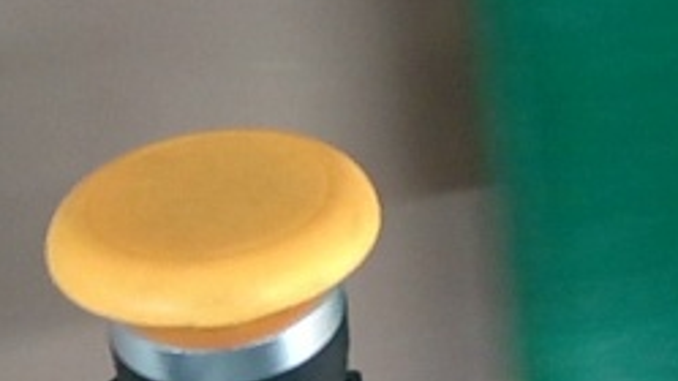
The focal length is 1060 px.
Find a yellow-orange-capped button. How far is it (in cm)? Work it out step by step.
Pixel: (202, 240)
Opposite edges: (47, 239), (374, 239)
Apparent size = 374 - 47 = 327 px
Actual size ≈ 3.9 cm
Distance = focal length · actual size / apparent size = 1060 · 3.9 / 327 = 12.6 cm
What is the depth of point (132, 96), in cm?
27.5
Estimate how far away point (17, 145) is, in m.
0.276
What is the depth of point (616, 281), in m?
0.237
